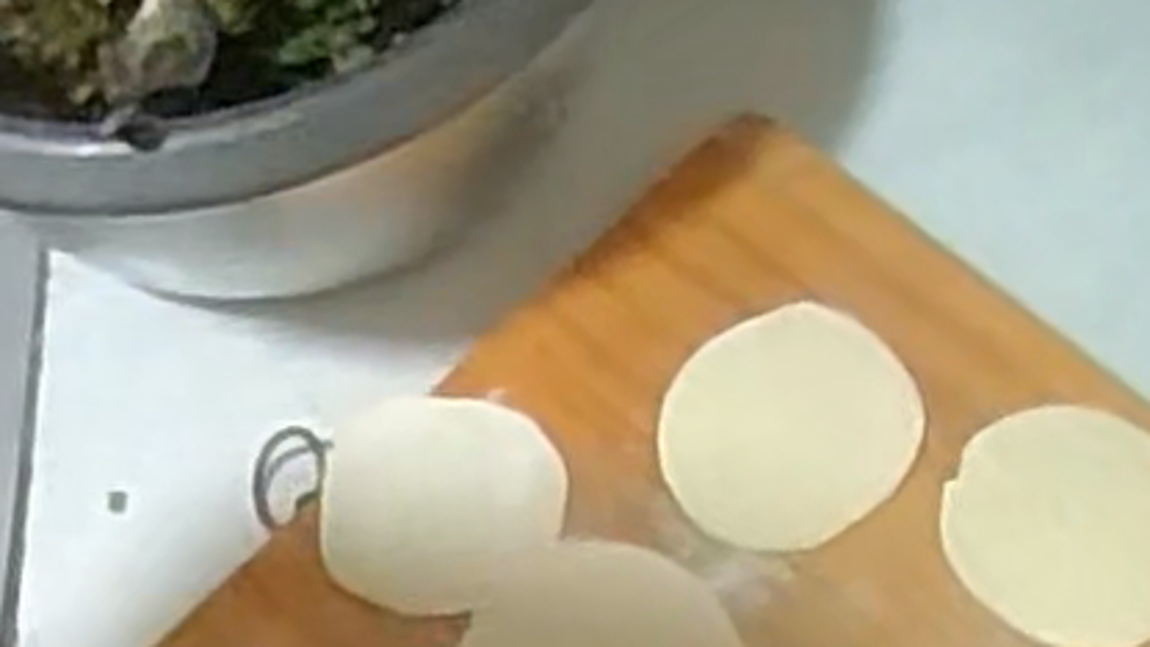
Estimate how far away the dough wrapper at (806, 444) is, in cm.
51.6
